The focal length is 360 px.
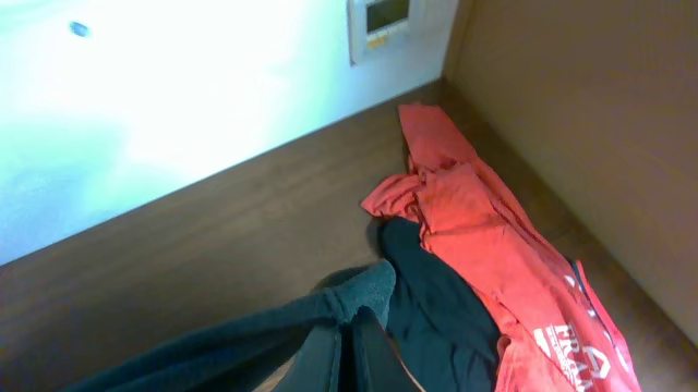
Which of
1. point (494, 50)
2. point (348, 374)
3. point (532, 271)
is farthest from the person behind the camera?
point (494, 50)

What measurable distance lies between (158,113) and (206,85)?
0.279 ft

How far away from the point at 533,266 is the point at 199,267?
0.55 meters

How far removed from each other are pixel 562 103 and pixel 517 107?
92 millimetres

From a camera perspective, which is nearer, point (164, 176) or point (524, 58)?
point (524, 58)

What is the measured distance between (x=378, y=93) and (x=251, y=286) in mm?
460

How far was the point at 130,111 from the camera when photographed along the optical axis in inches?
20.19

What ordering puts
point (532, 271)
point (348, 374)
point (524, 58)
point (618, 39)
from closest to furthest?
point (348, 374) → point (618, 39) → point (532, 271) → point (524, 58)

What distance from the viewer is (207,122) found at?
59.6 centimetres

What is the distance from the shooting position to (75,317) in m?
0.58

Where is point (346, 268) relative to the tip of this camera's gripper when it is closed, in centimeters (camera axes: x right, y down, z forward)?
(0.1, 8.7, 49.8)

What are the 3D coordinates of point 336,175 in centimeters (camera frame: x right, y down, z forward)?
(-1.8, -3.8, 68.3)

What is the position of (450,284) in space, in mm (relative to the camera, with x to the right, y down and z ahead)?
(160, 137, 540)

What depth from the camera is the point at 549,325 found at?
19.79 inches

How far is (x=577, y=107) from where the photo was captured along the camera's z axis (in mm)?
536

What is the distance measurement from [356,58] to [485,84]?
10.59 inches

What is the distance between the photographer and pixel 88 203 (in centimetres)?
61.2

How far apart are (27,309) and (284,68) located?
1.929 ft

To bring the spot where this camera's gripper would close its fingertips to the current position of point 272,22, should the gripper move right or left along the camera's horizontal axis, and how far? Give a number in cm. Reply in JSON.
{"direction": "left", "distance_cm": 10.6}

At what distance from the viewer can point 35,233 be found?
610mm

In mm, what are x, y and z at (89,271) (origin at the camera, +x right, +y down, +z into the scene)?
(-449, 134, 614)

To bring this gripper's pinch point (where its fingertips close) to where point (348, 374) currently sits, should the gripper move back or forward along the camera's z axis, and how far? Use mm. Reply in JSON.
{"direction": "back", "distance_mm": 19}

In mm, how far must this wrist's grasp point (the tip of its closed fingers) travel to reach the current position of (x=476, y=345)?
486

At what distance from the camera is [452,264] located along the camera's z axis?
55.5 cm

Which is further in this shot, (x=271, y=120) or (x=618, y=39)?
(x=271, y=120)

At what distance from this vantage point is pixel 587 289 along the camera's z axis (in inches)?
21.43
